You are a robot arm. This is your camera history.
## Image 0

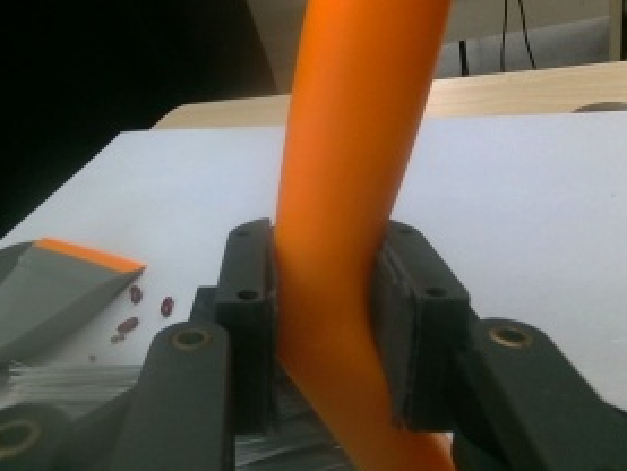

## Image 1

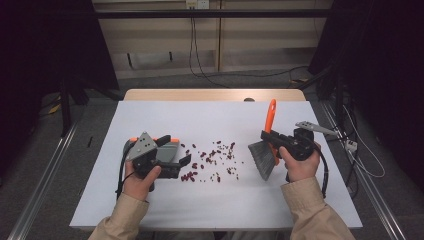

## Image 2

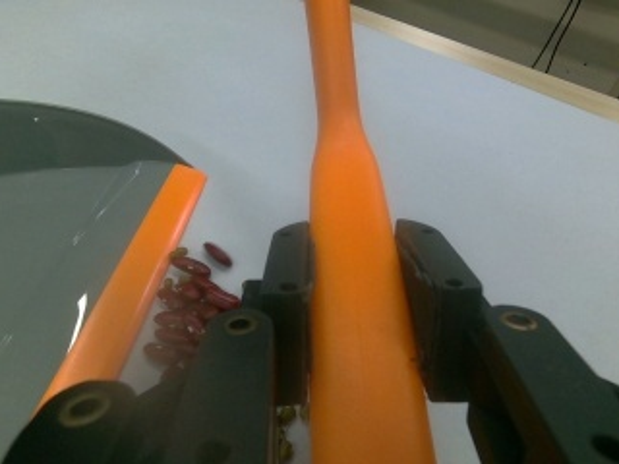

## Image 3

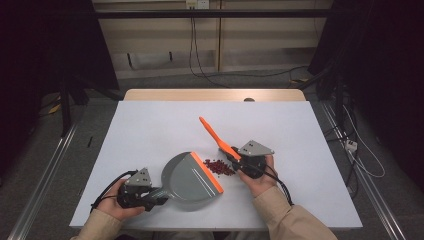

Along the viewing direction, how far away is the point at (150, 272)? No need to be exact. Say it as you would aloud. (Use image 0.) thirty-eight centimetres
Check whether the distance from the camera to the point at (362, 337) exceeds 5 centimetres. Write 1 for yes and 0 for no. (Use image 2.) 1
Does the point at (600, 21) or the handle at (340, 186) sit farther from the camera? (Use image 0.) the point at (600, 21)
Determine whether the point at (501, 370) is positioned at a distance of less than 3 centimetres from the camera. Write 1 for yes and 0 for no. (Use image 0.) 0
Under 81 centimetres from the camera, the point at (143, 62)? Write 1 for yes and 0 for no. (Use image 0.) 0
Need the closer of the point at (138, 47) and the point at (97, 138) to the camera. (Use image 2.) the point at (97, 138)
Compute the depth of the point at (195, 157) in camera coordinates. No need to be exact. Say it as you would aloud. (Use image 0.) fifty-one centimetres
